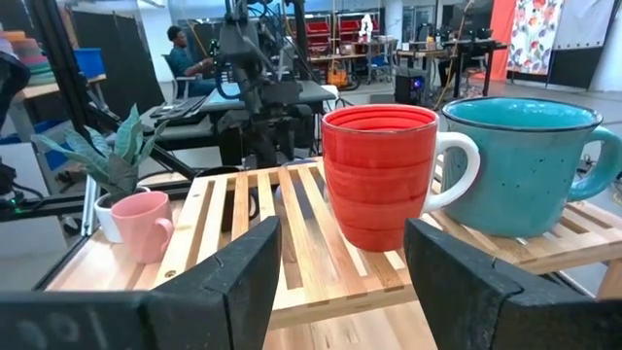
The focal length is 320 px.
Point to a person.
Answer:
(185, 49)

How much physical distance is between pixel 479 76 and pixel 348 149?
16.824 feet

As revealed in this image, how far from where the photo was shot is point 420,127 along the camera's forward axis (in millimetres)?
212

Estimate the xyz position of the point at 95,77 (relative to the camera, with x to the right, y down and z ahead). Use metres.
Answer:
(-2.410, -1.103, 3.381)

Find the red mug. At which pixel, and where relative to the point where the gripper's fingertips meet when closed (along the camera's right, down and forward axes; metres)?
(378,175), offset (0.033, -0.021, 0.112)

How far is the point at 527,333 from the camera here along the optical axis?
5.3 centimetres

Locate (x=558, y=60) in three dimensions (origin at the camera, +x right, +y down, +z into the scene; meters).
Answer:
(3.252, -1.591, 4.191)

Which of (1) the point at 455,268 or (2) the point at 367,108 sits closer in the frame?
(1) the point at 455,268

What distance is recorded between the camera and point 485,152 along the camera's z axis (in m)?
0.245

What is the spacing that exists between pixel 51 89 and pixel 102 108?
275.2 cm

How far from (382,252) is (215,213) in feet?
0.632

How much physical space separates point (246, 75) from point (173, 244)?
33.4 centimetres

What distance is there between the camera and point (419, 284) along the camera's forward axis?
0.093m

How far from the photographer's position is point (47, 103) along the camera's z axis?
2.901 metres

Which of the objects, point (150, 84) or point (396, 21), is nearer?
point (150, 84)

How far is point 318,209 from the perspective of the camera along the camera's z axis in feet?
1.127

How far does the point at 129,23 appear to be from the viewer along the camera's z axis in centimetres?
362.3

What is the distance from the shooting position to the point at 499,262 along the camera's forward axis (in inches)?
2.79

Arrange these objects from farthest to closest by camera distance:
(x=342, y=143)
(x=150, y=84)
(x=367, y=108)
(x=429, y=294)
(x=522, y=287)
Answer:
(x=150, y=84) → (x=367, y=108) → (x=342, y=143) → (x=429, y=294) → (x=522, y=287)
